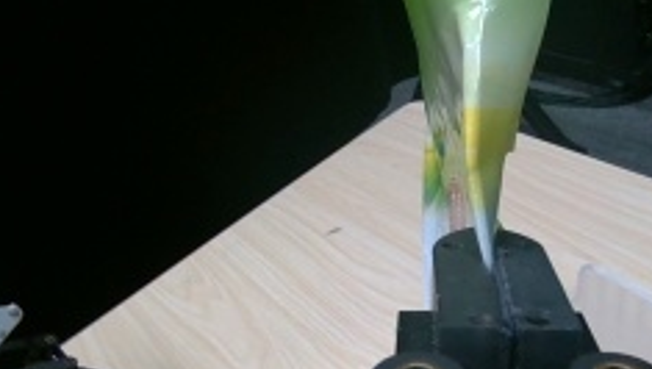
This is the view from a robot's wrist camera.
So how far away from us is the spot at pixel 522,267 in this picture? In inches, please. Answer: The camera is 3.6 in from the spot at pixel 522,267.
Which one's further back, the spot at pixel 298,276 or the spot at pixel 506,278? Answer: I'd go with the spot at pixel 298,276.
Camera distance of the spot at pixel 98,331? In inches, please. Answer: It's about 23.5 in away.
